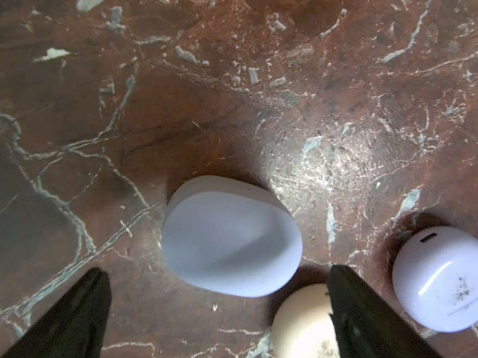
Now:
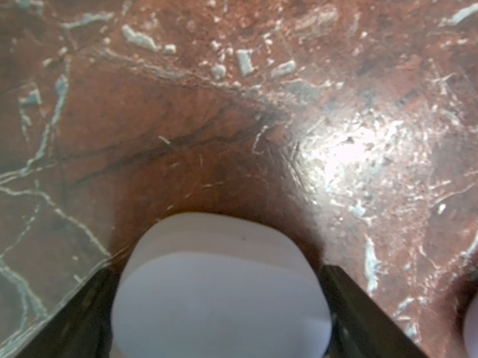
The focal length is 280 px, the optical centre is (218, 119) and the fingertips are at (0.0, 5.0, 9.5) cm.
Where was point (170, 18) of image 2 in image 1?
[207, 43]
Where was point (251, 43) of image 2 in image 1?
[258, 64]
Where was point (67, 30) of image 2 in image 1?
[139, 46]
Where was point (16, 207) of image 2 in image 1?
[85, 166]
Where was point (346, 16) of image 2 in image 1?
[318, 52]
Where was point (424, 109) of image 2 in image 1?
[366, 115]
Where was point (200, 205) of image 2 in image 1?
[215, 172]
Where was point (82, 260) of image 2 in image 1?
[127, 209]
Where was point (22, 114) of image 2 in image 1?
[100, 99]
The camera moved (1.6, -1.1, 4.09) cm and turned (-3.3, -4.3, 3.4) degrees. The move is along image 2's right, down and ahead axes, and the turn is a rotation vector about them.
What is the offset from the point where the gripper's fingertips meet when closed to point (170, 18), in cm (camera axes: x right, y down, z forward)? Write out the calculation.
Same point in image 1: (207, 43)
Lens distortion: small
Without the rotation = (207, 43) rotated by (3.3, 4.3, -3.4) degrees = (223, 26)
Disparity in x = 223 - 170 = 53 px
Pixels from centre = 223 - 218 = 5 px
Depth = (focal length * move right - pixels from centre * move ahead) / disparity = (280 * 1.6 - 5 * 4.09) / 53 = (448 - 20.45) / 53 = 427.55 / 53 = 8.1 cm
Right of the camera: about -1.4 cm
Down from the camera: about -2.7 cm
From the fingertips = (right, down, depth) - fingertips = (-1.4, -2.7, 8.1) - (0.0, 5.0, 9.5) = (-1.4, -7.7, -1.4) cm
If I closed now, would that point be between the fingertips? no
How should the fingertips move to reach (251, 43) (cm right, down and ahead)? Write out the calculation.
Same point in image 1: (258, 64)
Lens distortion: small
Without the rotation = (258, 64) rotated by (3.3, 4.3, -3.4) degrees = (276, 43)
Disparity in x = 276 - 251 = 25 px
Pixels from centre = 276 - 218 = 58 px
Depth = (focal length * move right - pixels from centre * move ahead) / disparity = (280 * 1.6 - 58 * 4.09) / 25 = (448 - 237.22) / 25 = 210.78 / 25 = 8.4 cm
Right of the camera: about 1.0 cm
Down from the camera: about -2.1 cm
From the fingertips = (right, down, depth) - fingertips = (1.0, -2.1, 8.4) - (0.0, 5.0, 9.5) = (1.0, -7.1, -1.1) cm
If I closed now, would that point be between the fingertips? no
